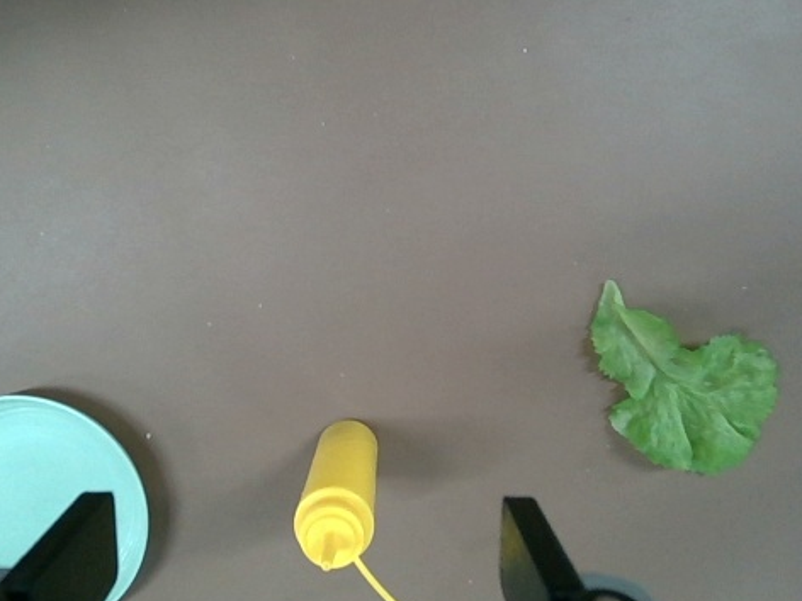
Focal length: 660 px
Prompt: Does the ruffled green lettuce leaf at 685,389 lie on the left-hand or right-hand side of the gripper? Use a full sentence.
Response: Relative to the gripper, the ruffled green lettuce leaf at 685,389 is on the right.

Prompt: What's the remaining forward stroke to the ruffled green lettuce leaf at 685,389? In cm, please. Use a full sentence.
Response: The along-axis distance from the fingertips to the ruffled green lettuce leaf at 685,389 works out to 32.3cm.

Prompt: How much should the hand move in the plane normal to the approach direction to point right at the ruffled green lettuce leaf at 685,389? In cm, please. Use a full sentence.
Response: In the gripper's frame, pointing the fingers straight at the ruffled green lettuce leaf at 685,389 calls for a shift of 26.2cm right and 6.7cm down.

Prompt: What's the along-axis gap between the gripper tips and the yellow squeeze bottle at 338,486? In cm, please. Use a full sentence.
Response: The yellow squeeze bottle at 338,486 lies ahead of the gripper tips, along the gripper axis, by 22.0cm.

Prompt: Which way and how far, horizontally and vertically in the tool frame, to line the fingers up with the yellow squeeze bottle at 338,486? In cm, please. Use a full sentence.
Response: The sideways and vertical offset from the gripper's axis to the yellow squeeze bottle at 338,486 is 0.2cm right and 9.4cm down.

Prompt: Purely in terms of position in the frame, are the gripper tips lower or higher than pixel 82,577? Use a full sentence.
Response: In the frame, the gripper tips appear higher than pixel 82,577.

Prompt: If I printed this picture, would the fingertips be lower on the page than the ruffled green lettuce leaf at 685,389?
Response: Yes.

